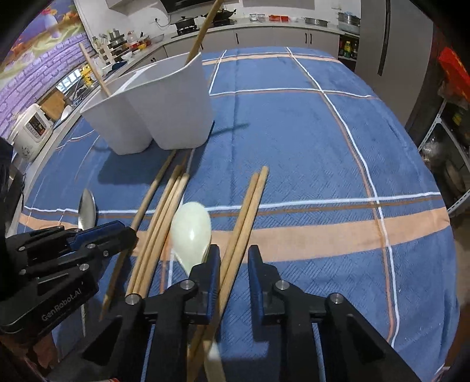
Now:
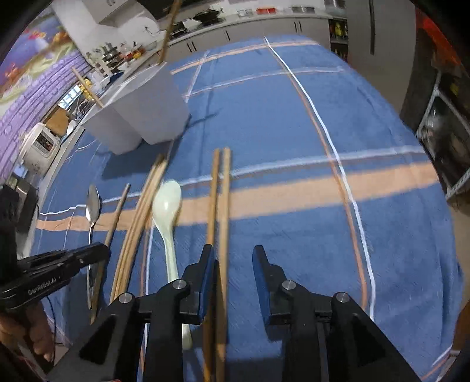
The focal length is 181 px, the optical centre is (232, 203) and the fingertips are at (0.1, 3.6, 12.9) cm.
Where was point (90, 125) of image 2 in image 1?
[92, 113]
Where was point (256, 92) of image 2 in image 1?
[289, 107]
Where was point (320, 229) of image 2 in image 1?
[362, 274]
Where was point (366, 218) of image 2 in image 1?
[397, 262]
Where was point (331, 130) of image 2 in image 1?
[370, 167]
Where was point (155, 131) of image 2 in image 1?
[172, 134]
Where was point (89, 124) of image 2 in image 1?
[90, 112]
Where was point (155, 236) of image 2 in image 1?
[176, 272]
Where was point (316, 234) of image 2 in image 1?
[358, 279]
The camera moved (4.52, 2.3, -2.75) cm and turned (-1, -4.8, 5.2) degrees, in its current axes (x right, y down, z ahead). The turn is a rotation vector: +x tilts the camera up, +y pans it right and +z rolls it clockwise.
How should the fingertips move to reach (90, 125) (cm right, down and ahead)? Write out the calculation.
Match in image 1: (92, 113)
Lens distortion: too large to triangulate
Depth ≈ 17.8 cm
Right of the camera ≈ -20.0 cm
Down from the camera ≈ -11.0 cm
Offset = (right, down, depth) - fingertips = (-20.0, -11.0, 17.8) - (0.1, 3.6, 12.9) = (-20.1, -14.6, 4.9) cm
Is that point where the fingertips would close? no
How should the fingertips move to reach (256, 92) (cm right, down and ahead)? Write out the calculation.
Match in image 1: (289, 107)
Lens distortion: too large to triangulate
Depth ≈ 22.2 cm
Right of the camera ≈ 3.4 cm
Down from the camera ≈ -15.8 cm
Offset = (right, down, depth) - fingertips = (3.4, -15.8, 22.2) - (0.1, 3.6, 12.9) = (3.3, -19.4, 9.3) cm
Is that point where the fingertips would close? no
